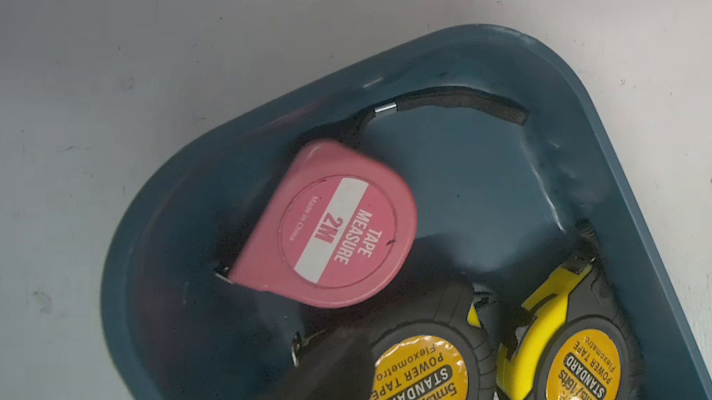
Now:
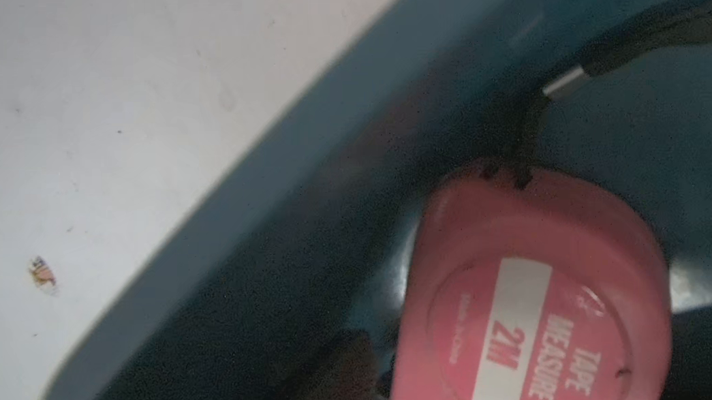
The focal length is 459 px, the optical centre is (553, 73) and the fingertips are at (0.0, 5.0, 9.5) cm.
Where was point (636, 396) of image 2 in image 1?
[393, 257]
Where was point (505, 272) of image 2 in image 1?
[342, 185]
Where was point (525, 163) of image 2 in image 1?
[358, 141]
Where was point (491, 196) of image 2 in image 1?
[341, 149]
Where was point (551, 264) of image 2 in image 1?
[368, 182]
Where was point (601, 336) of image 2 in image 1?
[384, 221]
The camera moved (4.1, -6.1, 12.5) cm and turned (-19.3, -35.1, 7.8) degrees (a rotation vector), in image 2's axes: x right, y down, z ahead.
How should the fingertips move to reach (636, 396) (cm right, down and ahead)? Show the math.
Match in image 1: (393, 257)
Lens distortion: small
Corrected for the turn = (393, 257) rotated by (19.3, 35.1, -7.8) degrees = (701, 88)
Shift in y = 88 - 396 = -308 px
Pixels from centre = 88 - 73 = 15 px
Depth = (focal length * move down - pixels from centre * move ahead) / shift = (459 * (-6.1) - 15 * 12.5) / (-308) = (-2799.9 - 187.5) / (-308) = -2987.4 / (-308) = 9.7 cm
Right of the camera ~ 1.7 cm
Down from the camera ~ 6.4 cm
From the fingertips = (right, down, depth) - fingertips = (1.7, 6.4, 9.7) - (0.0, 5.0, 9.5) = (1.7, 1.4, 0.2) cm
Between the fingers? maybe
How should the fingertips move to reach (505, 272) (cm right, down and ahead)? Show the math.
Match in image 1: (342, 185)
Lens distortion: small
Corrected for the turn = (342, 185) rotated by (19.3, 35.1, -7.8) degrees = (646, 28)
Shift in y = 28 - 272 = -244 px
Pixels from centre = 28 - 73 = -45 px
Depth = (focal length * move down - pixels from centre * move ahead) / shift = (459 * (-6.1) - (-45) * 12.5) / (-244) = (-2799.9 - (-562.5)) / (-244) = -2237.4 / (-244) = 9.2 cm
Right of the camera ~ -1.0 cm
Down from the camera ~ 3.7 cm
From the fingertips = (right, down, depth) - fingertips = (-1.0, 3.7, 9.2) - (0.0, 5.0, 9.5) = (-1.0, -1.3, -0.3) cm
Between the fingers? maybe
